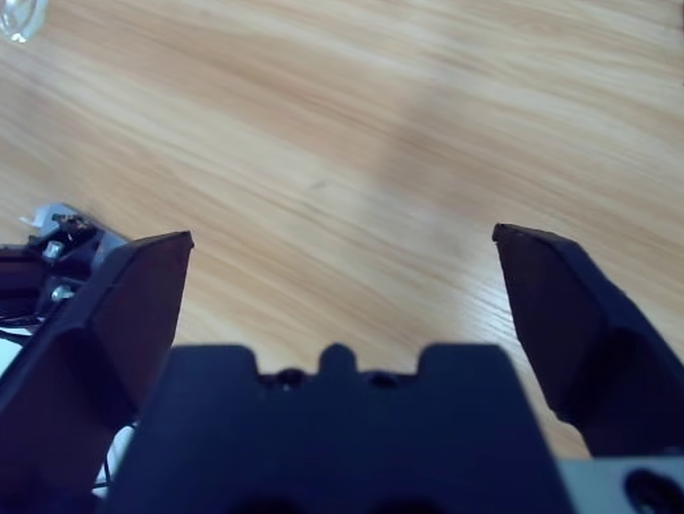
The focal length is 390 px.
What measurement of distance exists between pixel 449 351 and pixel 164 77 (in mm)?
383

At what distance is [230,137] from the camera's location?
332mm

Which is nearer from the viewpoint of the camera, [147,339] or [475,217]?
[147,339]

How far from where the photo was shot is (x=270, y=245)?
322mm

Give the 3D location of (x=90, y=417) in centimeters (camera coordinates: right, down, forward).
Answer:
(-4.9, 3.1, 7.5)

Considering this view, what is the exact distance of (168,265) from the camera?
0.10m

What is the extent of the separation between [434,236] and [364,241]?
0.172 feet

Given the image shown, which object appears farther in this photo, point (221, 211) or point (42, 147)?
point (42, 147)

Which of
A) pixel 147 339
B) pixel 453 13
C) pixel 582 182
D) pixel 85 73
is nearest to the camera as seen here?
pixel 147 339

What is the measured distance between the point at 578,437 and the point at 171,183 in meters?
0.36

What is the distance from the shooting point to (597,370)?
0.08 metres

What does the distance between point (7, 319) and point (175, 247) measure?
303mm

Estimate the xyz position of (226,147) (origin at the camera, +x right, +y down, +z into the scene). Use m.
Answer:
(-0.098, -0.093, 0.333)

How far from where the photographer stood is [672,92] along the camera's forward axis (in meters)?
0.25

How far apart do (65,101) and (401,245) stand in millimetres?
358

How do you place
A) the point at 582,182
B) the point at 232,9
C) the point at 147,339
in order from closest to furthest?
the point at 147,339, the point at 582,182, the point at 232,9

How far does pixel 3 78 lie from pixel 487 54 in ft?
1.57

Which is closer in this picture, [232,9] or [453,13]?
[453,13]

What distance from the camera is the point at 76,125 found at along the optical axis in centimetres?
37.5

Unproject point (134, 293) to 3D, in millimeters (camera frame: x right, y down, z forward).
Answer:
(-45, 8, 85)

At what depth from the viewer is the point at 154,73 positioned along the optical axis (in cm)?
35.2

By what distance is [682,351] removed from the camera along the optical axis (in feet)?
0.82

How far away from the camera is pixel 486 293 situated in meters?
0.28
